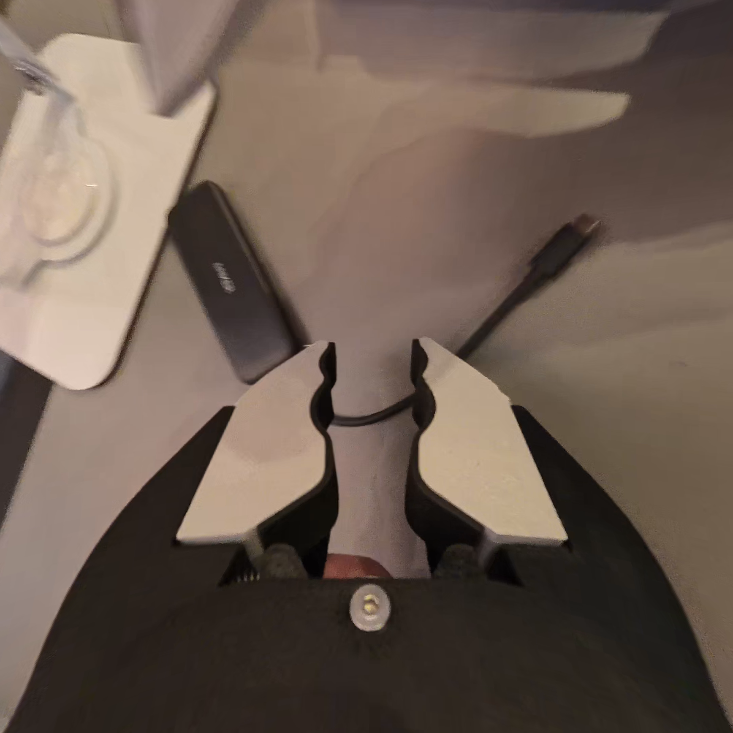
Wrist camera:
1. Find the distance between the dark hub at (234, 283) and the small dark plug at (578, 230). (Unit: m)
0.168 meters
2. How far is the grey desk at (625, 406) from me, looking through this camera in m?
0.142 meters
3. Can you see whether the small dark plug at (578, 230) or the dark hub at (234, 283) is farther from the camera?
the dark hub
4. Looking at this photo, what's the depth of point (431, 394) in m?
0.096 meters
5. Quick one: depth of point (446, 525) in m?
0.066 meters
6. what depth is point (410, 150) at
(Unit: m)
0.178 meters
